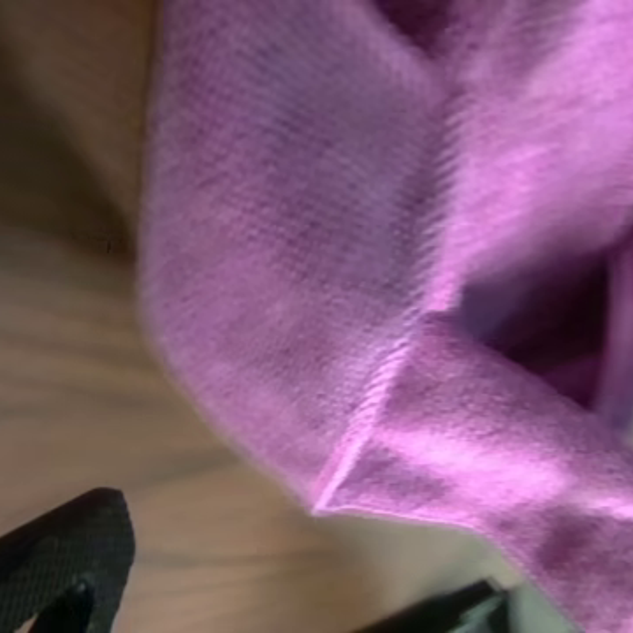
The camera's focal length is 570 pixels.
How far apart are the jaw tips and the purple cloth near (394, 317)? about 3.6 centimetres
